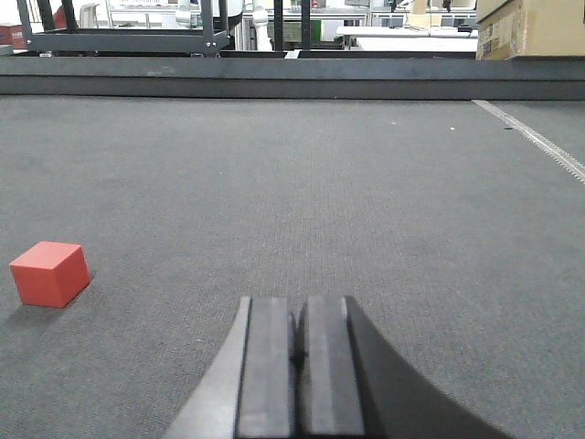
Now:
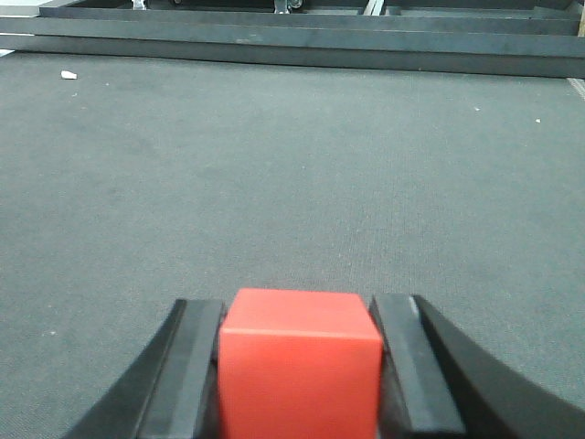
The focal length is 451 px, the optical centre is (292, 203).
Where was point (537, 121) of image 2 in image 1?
[452, 128]
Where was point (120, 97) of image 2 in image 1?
[11, 125]
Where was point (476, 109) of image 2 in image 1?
[393, 123]
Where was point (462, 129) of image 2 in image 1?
[382, 137]
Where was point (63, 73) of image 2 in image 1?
out of view
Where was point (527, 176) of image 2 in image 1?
[451, 169]
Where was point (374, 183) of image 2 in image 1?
[298, 182]
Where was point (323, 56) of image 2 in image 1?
[239, 86]
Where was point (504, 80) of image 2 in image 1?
[415, 102]
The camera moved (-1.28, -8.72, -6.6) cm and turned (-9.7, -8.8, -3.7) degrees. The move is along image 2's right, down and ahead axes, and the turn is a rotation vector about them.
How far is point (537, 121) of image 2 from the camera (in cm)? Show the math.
In image 1: (452, 128)
Lens distortion: small
With the camera's turn undone = (452, 128) rotated by (9.7, 8.8, 3.7) degrees = (553, 52)
Shift in y = 52 - 121 = -69 px
Pixels from centre = 52 - 203 = -151 px
Depth = (focal length × move down - pixels from centre × move ahead) / shift = (451 × (-8.72) - (-151) × (-6.6)) / (-69) = (-3932.72 - 996.6) / (-69) = -4929.32 / (-69) = 71.4 cm
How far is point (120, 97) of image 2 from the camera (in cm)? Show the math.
In image 1: (11, 125)
Lens distortion: small
With the camera's turn undone = (11, 125) rotated by (9.7, 8.8, 3.7) degrees = (97, 37)
Shift in y = 37 - 97 = -60 px
Pixels from centre = 37 - 203 = -166 px
Depth = (focal length × move down - pixels from centre × move ahead) / shift = (451 × (-8.72) - (-166) × (-6.6)) / (-60) = (-3932.72 - 1095.6) / (-60) = -5028.32 / (-60) = 83.8 cm
